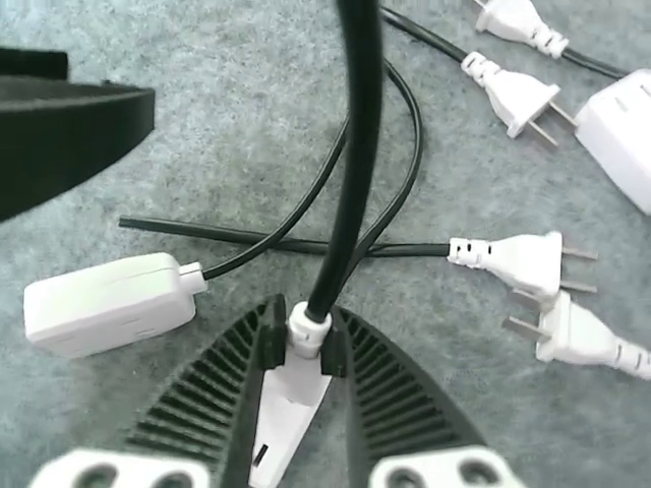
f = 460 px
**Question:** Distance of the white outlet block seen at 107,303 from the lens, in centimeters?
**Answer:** Somewhere near 14.8 cm.

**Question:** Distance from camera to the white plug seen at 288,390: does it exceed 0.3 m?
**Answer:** nope

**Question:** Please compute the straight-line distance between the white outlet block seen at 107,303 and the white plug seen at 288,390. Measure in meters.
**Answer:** I get 0.067 m.

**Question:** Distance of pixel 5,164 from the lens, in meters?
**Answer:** Pixel 5,164 sits about 0.073 m away.

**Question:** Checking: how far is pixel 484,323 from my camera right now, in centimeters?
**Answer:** Pixel 484,323 sits about 17.1 cm away.

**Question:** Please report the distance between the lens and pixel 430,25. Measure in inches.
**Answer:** Close to 8.4 in.

